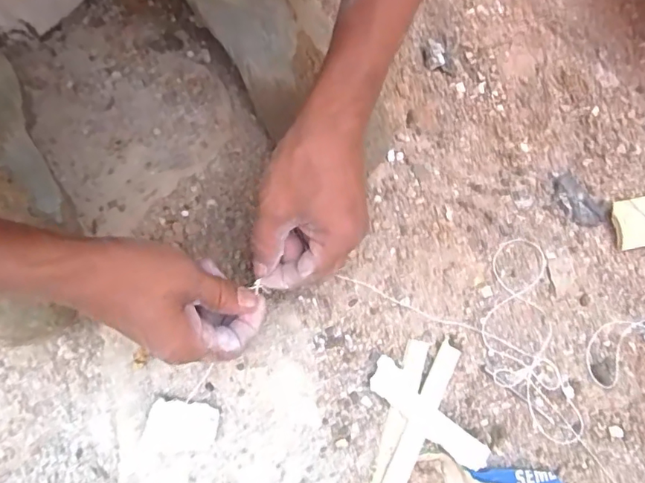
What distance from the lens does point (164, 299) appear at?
0.32m

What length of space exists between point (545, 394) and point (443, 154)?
0.23 m

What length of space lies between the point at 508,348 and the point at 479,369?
0.03 m

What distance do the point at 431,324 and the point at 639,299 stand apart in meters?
0.18

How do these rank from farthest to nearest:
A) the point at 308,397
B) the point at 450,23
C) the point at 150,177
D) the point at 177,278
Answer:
the point at 450,23 > the point at 150,177 > the point at 308,397 > the point at 177,278

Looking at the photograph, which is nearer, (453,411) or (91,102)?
(453,411)

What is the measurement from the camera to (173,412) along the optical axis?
1.285 feet

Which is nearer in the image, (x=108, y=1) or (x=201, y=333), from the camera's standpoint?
(x=201, y=333)

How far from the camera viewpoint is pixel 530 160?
18.43 inches

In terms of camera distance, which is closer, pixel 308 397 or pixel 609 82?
pixel 308 397

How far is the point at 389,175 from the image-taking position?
0.47 meters

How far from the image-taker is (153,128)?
44.9 cm

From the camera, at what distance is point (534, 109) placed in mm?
477

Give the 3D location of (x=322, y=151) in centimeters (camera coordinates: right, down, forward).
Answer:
(0.0, -5.6, 32.4)

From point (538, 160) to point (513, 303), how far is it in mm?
140

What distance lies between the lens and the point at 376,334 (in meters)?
0.42

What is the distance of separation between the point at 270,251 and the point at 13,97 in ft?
0.75

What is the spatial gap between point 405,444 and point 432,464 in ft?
0.09

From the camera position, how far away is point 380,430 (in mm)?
408

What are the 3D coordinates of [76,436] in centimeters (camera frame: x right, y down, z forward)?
(-19.9, 15.9, 43.3)

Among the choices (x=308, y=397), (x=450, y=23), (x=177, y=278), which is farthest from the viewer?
(x=450, y=23)

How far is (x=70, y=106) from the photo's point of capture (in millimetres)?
462

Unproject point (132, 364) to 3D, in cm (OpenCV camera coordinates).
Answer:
(-14.9, 9.7, 41.7)
